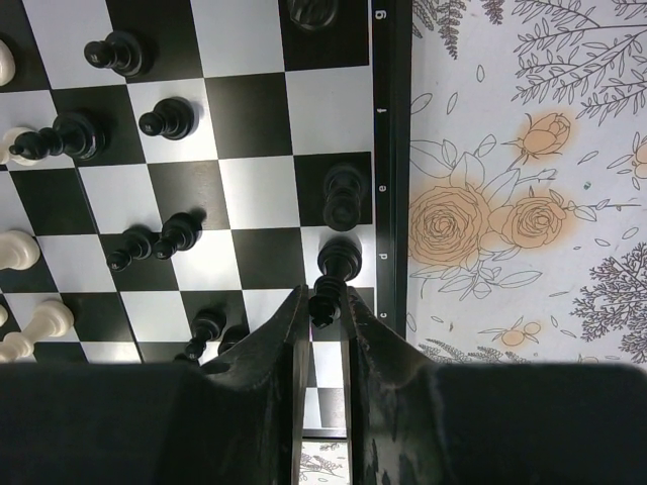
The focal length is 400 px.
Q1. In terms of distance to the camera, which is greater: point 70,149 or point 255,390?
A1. point 70,149

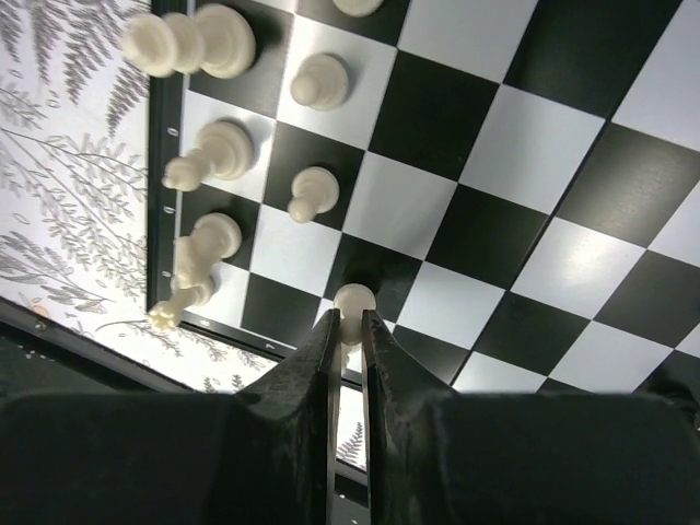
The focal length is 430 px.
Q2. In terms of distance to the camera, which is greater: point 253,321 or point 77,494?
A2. point 253,321

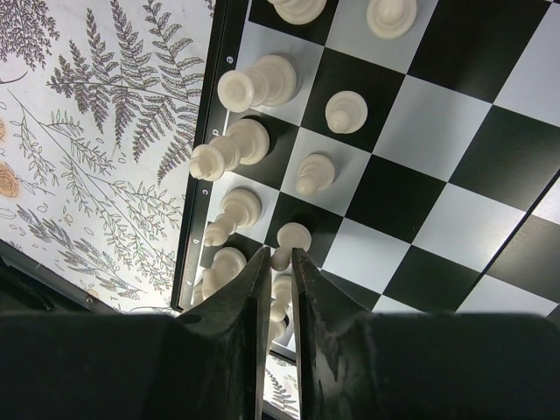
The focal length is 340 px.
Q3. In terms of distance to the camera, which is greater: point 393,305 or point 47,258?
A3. point 47,258

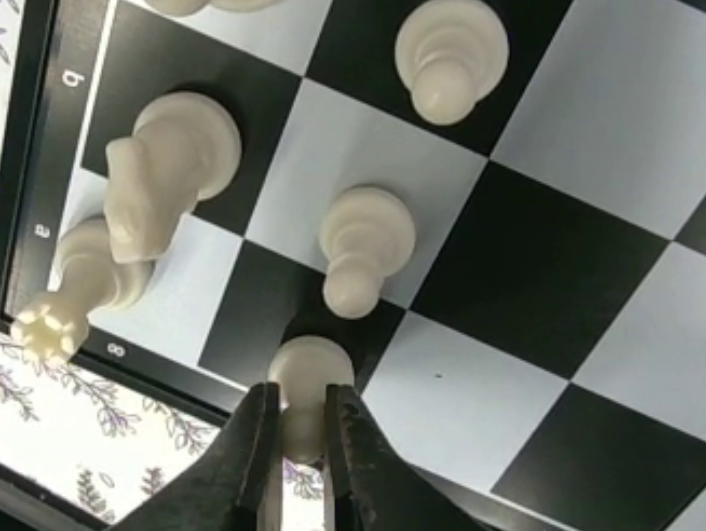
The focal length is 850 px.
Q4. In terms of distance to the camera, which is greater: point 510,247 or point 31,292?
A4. point 31,292

